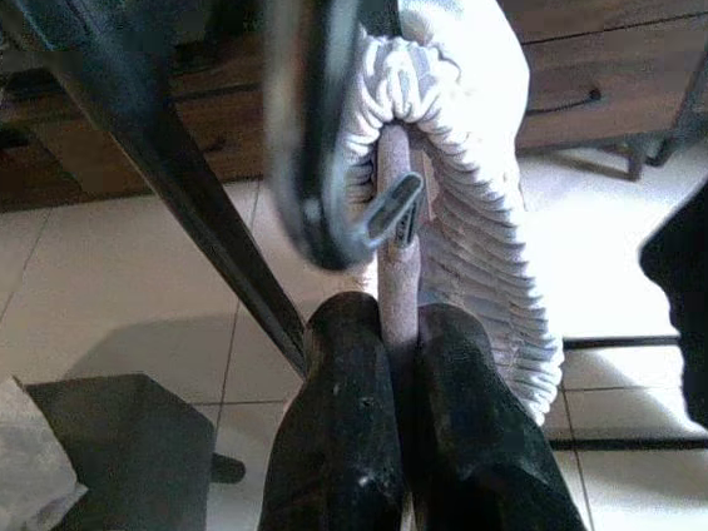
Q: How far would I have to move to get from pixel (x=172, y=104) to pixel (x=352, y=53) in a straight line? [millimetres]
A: 148 mm
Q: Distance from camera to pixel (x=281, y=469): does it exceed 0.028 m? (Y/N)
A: Y
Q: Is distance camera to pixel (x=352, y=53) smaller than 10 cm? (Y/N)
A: Y
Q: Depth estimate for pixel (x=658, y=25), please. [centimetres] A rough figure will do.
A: 67 cm
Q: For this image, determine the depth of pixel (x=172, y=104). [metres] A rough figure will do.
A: 0.21 m
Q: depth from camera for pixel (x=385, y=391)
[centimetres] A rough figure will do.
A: 7 cm
